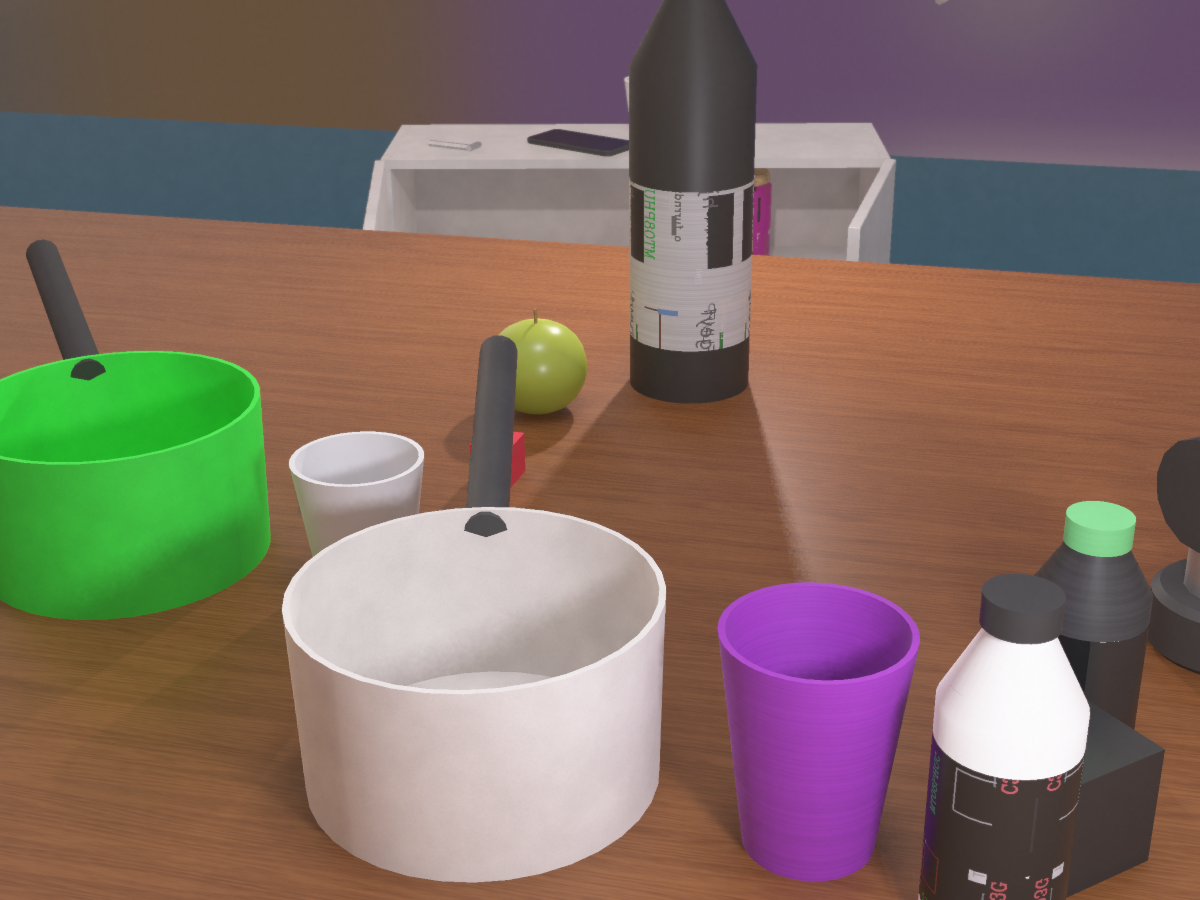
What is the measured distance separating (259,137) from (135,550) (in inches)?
194.95

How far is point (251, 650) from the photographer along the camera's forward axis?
2.846 feet

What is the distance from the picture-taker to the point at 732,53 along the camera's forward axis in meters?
1.089

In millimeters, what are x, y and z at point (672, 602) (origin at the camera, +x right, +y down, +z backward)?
(40, 85, -910)

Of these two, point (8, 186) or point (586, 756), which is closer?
point (586, 756)

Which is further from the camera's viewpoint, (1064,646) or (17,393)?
(17,393)

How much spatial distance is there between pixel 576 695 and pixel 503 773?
0.144ft

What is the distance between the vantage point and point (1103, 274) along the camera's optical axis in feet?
13.583

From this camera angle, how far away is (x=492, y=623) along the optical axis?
2.714 ft

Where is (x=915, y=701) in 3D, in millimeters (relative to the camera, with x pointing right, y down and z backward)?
(157, 125, -816)

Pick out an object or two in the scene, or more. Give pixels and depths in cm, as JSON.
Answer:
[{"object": "bottle", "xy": [1006, 754], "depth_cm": 59.6}]

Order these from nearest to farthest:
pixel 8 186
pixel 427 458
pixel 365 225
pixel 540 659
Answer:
pixel 540 659 < pixel 427 458 < pixel 365 225 < pixel 8 186

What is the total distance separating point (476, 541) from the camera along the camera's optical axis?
0.809 metres

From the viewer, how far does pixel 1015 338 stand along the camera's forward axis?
1291 millimetres

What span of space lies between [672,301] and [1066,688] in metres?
0.591

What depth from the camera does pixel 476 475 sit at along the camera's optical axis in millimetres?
832

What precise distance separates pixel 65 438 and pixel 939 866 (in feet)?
2.038

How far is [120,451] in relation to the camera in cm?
103.2
